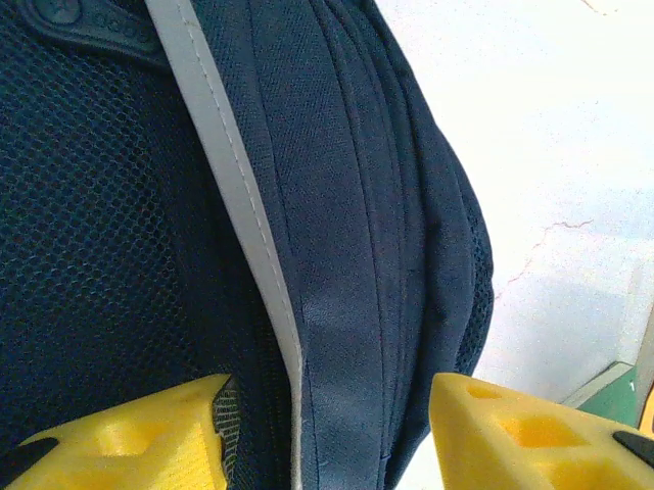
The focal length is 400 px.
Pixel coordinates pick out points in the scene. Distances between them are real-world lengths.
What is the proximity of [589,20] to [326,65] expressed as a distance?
313 millimetres

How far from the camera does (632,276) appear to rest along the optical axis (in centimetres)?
40.3

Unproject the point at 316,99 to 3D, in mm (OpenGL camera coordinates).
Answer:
(-3, 39, -109)

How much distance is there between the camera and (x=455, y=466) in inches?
3.06

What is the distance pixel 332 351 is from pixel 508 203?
22.6cm

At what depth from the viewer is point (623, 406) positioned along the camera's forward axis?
39.6 cm

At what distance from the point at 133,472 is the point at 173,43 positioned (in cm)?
8.2

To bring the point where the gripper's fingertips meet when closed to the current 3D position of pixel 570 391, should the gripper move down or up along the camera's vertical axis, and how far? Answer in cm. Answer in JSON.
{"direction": "down", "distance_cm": 10.3}

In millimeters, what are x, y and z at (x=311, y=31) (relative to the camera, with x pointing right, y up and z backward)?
(-5, 58, -110)

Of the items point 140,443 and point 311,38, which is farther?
point 311,38

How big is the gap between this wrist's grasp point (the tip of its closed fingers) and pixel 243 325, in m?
0.031

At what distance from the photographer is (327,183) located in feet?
0.365

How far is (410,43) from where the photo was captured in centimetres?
22.8

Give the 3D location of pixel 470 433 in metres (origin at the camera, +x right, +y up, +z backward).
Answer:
(0.025, -0.033, -0.069)

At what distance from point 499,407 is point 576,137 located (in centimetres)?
32.5

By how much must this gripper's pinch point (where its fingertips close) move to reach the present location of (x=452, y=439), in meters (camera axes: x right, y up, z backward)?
(0.023, -0.004, 0.014)

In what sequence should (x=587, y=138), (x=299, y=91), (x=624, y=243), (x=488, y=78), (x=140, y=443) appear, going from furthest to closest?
1. (x=624, y=243)
2. (x=587, y=138)
3. (x=488, y=78)
4. (x=299, y=91)
5. (x=140, y=443)

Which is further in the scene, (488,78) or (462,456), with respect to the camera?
(488,78)

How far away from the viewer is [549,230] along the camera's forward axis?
1.052ft

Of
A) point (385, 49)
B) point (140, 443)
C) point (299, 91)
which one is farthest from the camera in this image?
point (385, 49)

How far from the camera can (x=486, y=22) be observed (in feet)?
0.842

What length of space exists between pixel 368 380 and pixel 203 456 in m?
0.062

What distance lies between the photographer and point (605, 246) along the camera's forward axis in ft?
1.213

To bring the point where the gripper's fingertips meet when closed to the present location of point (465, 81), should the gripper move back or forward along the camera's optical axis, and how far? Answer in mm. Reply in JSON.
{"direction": "forward", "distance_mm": 161}

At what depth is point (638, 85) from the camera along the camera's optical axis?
36.2cm

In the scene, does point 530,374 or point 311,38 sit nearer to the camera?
point 311,38
